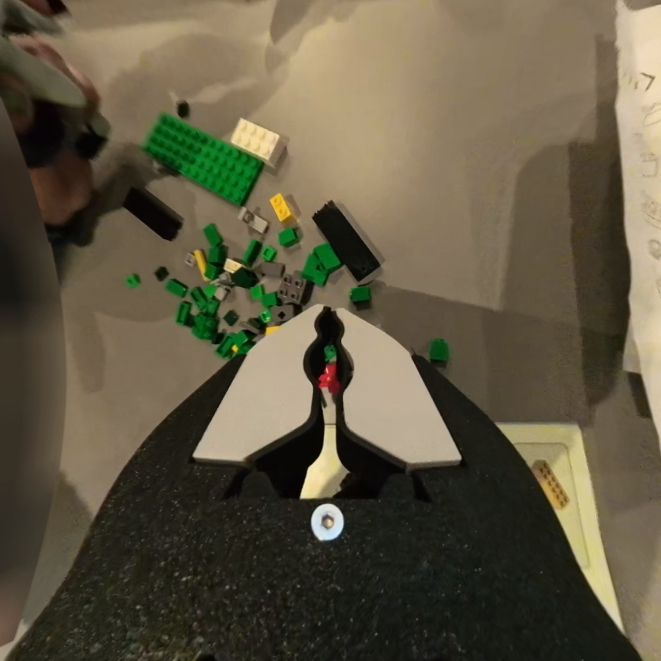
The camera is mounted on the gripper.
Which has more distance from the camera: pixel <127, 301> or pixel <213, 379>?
The more distant is pixel <127, 301>.
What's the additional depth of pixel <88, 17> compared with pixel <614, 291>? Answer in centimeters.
10.1 centimeters.
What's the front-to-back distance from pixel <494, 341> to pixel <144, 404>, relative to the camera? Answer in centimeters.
6.8 centimeters farther.
